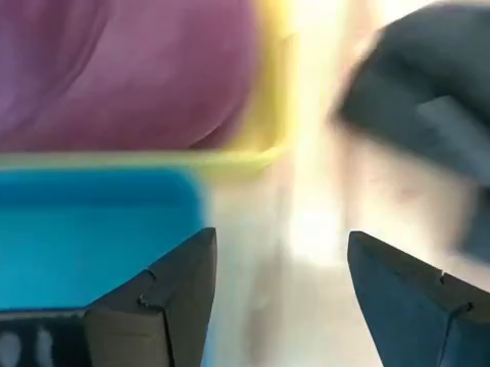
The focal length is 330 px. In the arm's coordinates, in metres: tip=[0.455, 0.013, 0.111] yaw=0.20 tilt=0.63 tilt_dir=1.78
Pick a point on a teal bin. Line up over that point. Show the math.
Teal bin: pixel (49, 224)
Going straight down, the gripper lands at: (275, 261)
Error right in the image: about -0.141 m
Error up in the image: about 0.021 m
Image right, in the arm's axes = (cos(yaw), sin(yaw)) = (cos(0.20), sin(0.20)) = (0.980, 0.199)
Image up, in the arm's axes = (-sin(yaw), cos(yaw)) = (-0.199, 0.980)
Move = error right * image right + error up * image up = -0.141 * (0.980, 0.199) + 0.021 * (-0.199, 0.980) = (-0.142, -0.007) m
New position = tip + move = (0.455, 0.013) + (-0.142, -0.007) = (0.313, 0.006) m
Length of the move = sqrt((-0.142)^2 + (-0.007)^2) = 0.142 m
Already lined up (within 0.02 m)? 0.142 >= 0.02, so no
